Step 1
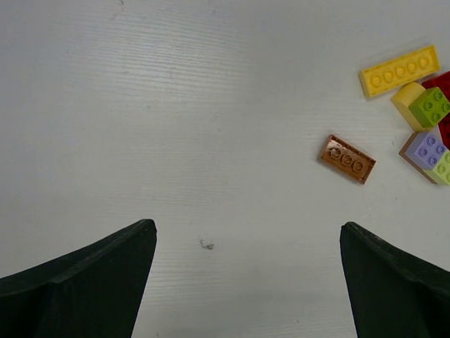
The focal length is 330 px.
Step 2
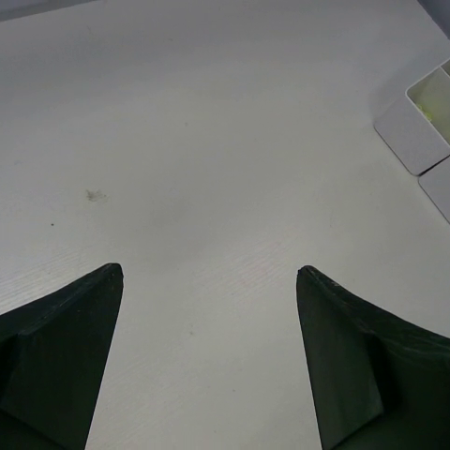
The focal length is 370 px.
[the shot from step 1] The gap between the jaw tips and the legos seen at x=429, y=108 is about 30 centimeters.
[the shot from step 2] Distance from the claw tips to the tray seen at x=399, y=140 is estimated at 42 centimeters.
